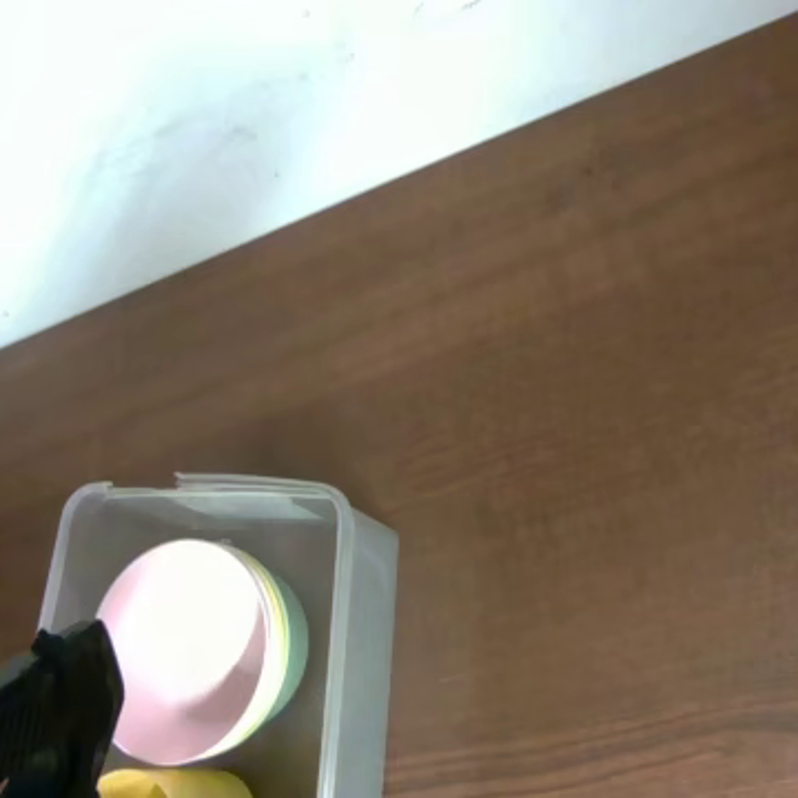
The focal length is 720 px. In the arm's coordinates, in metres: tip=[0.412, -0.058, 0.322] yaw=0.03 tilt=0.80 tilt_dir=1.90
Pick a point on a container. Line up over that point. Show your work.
Container: at (329, 717)
Going straight down, the gripper lands at: (639, 649)
Gap right in the picture ≈ -0.142 m
Gap up in the picture ≈ -0.032 m
Picture right, in the arm's axes = (cos(yaw), sin(yaw)) = (cos(0.03), sin(0.03)) = (1.000, 0.030)
Picture up, in the arm's axes = (-sin(yaw), cos(yaw)) = (-0.030, 1.000)
Move = gap right * picture right + gap up * picture up = -0.142 * (1.000, 0.030) + (-0.032) * (-0.030, 1.000) = (-0.141, -0.036) m
New position = tip + move = (0.412, -0.058) + (-0.141, -0.036) = (0.271, -0.094) m
Distance to move = sqrt((-0.141)^2 + (-0.036)^2) = 0.146 m
Already lined up (within 0.02 m)? 0.146 >= 0.02, so no
